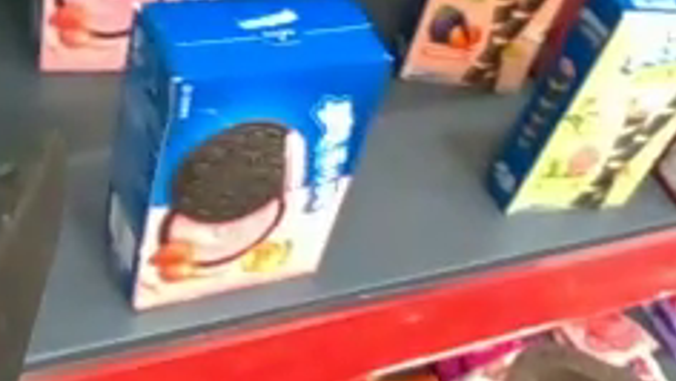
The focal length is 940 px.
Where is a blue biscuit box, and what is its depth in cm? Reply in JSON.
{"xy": [262, 67], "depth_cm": 36.4}
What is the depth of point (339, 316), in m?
0.470
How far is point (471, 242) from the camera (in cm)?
52.9
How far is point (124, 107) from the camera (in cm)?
39.5
